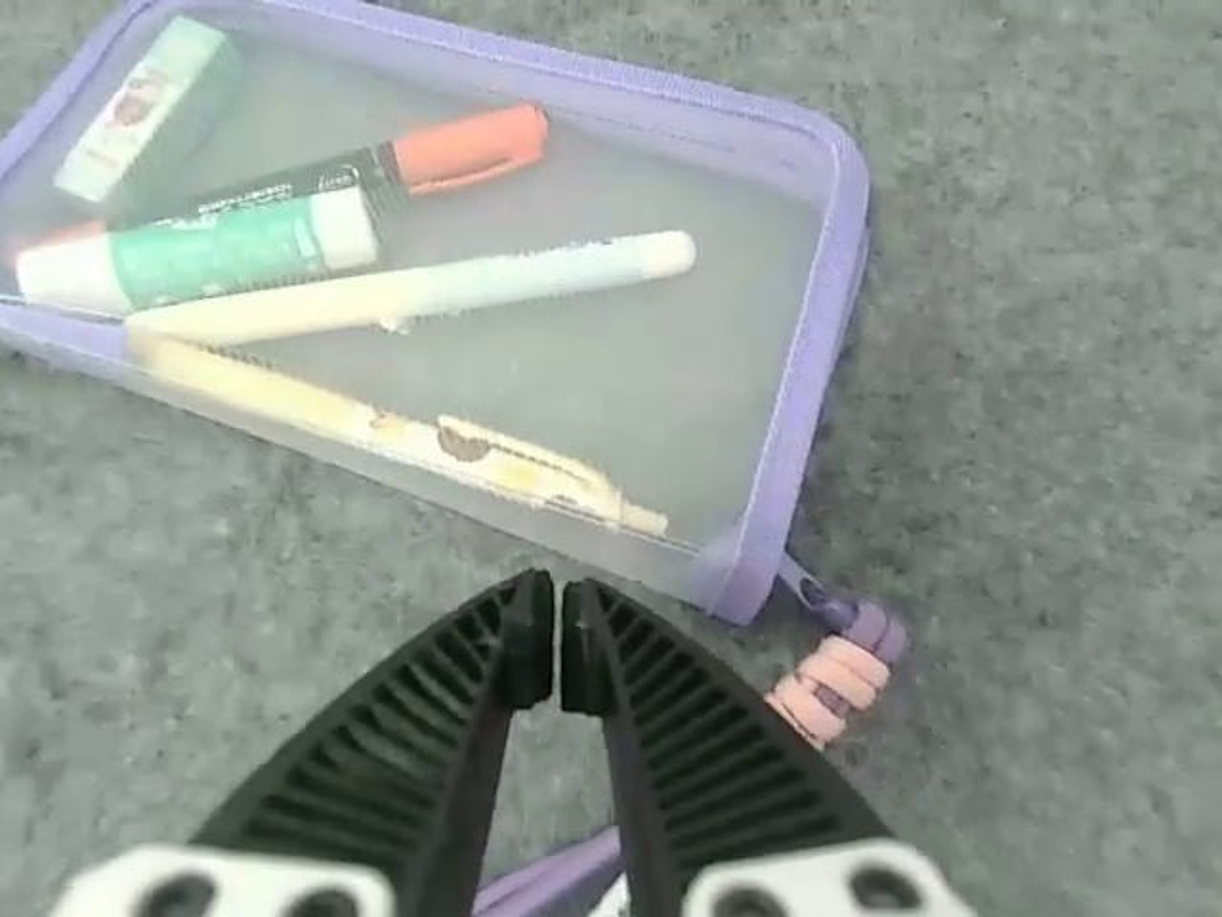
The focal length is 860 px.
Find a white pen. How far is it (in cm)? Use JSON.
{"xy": [440, 289], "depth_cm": 22.8}
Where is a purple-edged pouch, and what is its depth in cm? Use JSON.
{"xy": [671, 384], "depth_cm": 22.0}
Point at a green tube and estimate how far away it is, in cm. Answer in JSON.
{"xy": [212, 253], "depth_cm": 22.7}
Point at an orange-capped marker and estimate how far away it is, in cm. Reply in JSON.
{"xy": [384, 169], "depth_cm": 23.9}
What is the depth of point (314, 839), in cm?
8.0
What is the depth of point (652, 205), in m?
0.237
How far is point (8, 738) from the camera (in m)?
0.191
